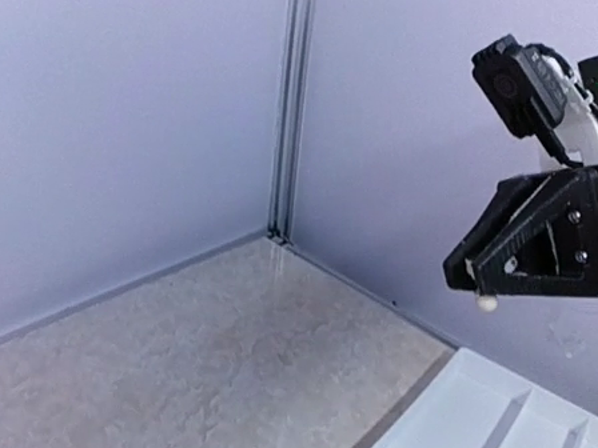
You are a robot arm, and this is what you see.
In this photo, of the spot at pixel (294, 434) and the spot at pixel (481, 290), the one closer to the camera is the spot at pixel (481, 290).
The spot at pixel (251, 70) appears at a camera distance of 27.3 inches.
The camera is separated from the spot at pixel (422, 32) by 22.9 inches.
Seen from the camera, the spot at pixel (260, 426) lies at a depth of 17.8 inches.
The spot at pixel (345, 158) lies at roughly 28.9 inches from the camera.
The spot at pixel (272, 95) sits 29.3 inches from the camera.
